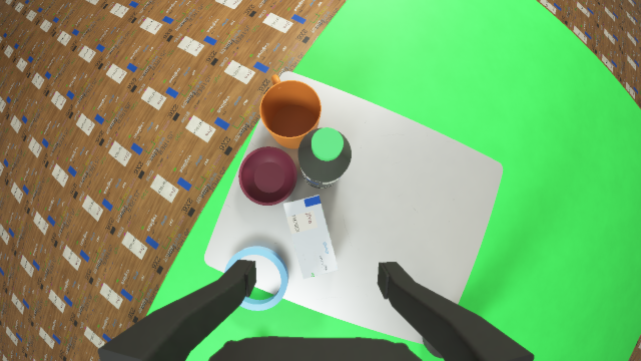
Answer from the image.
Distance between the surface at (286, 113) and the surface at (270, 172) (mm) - 96 millimetres
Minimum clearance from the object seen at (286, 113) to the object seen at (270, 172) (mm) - 8 millimetres
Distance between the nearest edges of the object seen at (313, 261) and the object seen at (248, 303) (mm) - 25 millimetres
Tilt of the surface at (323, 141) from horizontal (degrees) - 0°
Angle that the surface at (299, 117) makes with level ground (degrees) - 0°
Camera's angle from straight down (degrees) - 6°
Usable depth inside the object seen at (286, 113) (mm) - 86 millimetres
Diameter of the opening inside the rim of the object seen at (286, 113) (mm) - 77 millimetres
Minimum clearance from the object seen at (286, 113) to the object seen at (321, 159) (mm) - 9 millimetres
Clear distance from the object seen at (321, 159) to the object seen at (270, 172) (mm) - 7 millimetres
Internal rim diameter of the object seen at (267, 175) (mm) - 78 millimetres
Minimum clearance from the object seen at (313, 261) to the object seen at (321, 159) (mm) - 12 millimetres
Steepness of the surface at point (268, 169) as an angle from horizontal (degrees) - 0°
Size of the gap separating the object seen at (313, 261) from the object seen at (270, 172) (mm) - 5 millimetres
